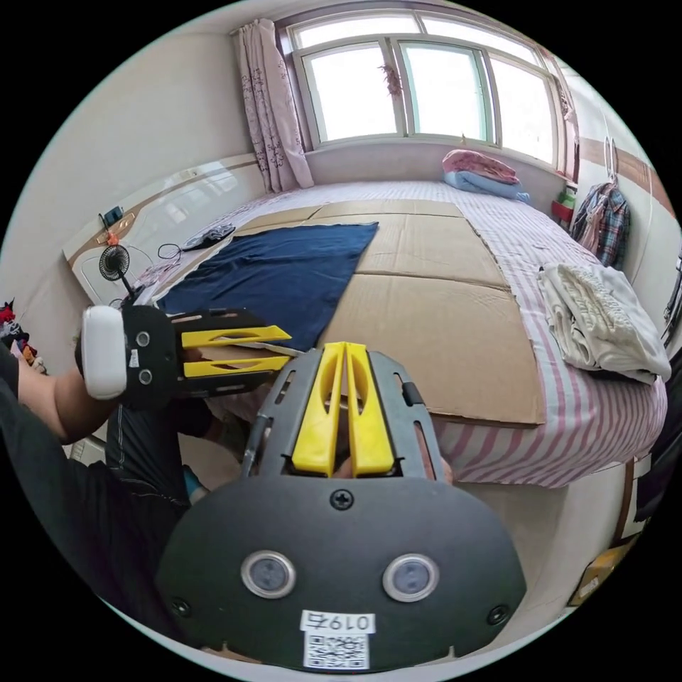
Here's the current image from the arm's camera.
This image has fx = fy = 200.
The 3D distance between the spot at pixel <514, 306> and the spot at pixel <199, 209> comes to 250 cm.
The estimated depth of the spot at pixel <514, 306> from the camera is 33 cm.
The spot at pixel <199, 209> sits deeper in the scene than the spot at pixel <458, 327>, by 111 cm.
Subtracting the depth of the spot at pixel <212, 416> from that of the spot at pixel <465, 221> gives -11 cm.
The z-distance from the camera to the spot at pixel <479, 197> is 114 cm.
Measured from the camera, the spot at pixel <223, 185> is 159 cm away.
